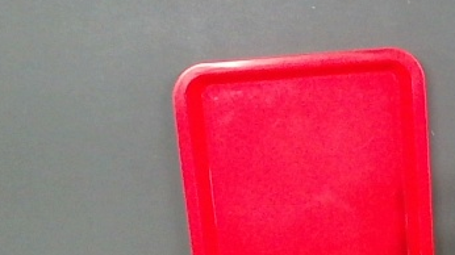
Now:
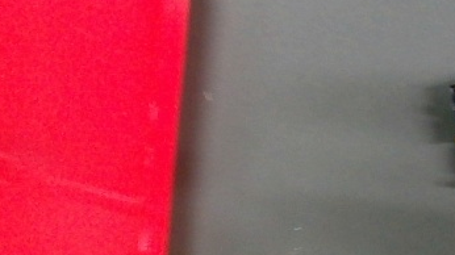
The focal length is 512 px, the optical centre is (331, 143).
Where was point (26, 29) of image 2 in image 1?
[322, 121]
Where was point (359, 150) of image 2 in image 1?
out of view
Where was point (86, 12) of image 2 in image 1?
[356, 102]
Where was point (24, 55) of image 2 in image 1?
[321, 137]
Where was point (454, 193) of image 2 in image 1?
out of view
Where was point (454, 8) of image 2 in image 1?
out of view
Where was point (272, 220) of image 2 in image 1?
out of view
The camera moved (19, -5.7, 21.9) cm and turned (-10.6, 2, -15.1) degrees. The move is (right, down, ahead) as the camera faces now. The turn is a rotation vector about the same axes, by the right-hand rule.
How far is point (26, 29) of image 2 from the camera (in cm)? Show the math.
In image 1: (322, 121)
Lens distortion: small
With the camera's turn undone = (322, 121) rotated by (10.6, -2, 15.1) degrees = (323, 21)
Disparity in x = 323 - 26 = 297 px
Pixels from centre = 323 - 331 = -8 px
Depth = (focal length · move right - pixels from centre · move ahead) / disparity = (512 · 19 - (-8) · 21.9) / 297 = (9728 - (-175.2)) / 297 = 9903.2 / 297 = 33.3 cm
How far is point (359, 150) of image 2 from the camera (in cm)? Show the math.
In image 1: out of view, so can't triangulate
Depth ≈ 35.7 cm
